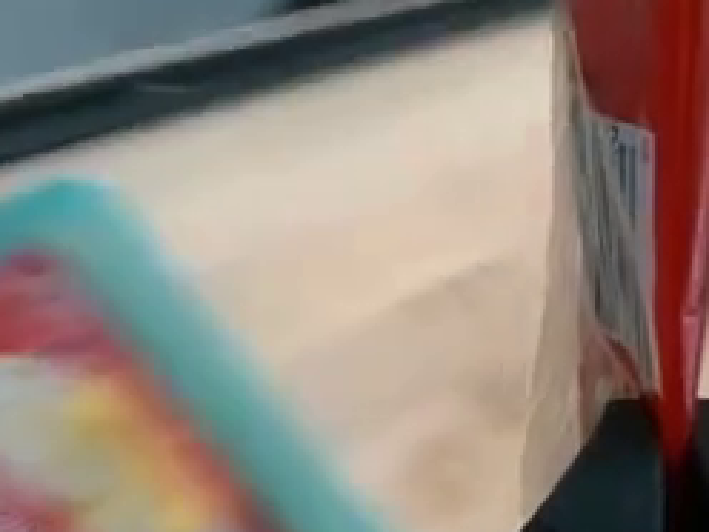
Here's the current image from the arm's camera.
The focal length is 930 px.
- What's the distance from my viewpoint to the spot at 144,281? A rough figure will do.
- 334mm
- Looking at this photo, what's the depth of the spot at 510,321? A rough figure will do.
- 460mm
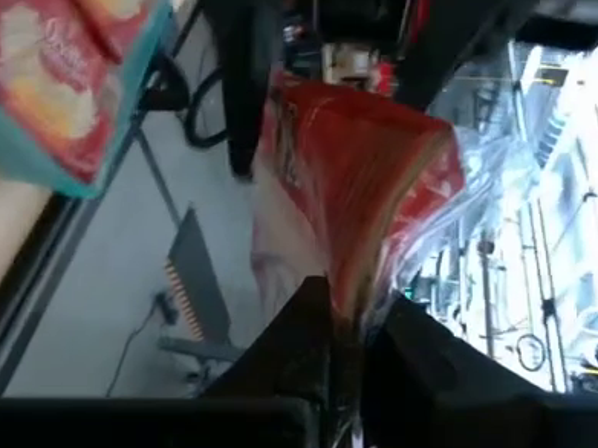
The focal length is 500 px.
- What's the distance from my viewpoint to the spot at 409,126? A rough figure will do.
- 94mm
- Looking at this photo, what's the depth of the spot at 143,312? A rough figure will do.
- 2580mm
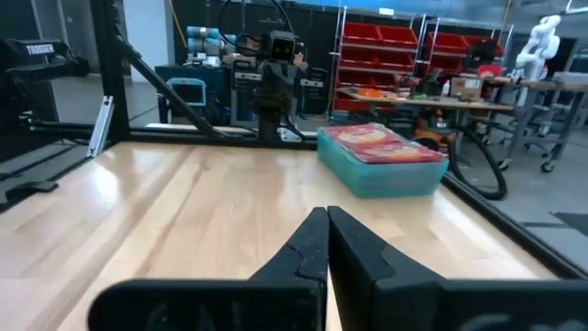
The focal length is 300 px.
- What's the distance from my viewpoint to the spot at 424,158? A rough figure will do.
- 532mm
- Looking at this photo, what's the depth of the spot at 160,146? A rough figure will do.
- 699mm
